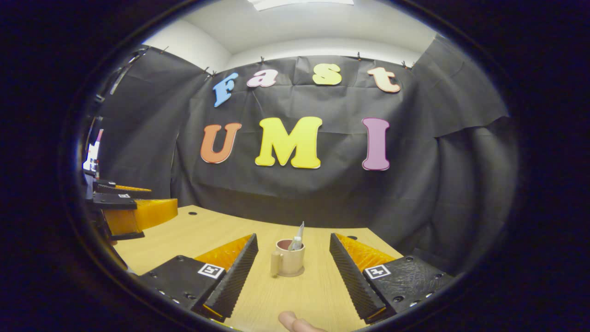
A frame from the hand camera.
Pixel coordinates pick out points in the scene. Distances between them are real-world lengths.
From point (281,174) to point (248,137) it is 8.1 inches.
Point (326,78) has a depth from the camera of 18.3 inches.
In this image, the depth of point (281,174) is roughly 19.6 inches.
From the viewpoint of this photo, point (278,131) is 19.7 inches away.
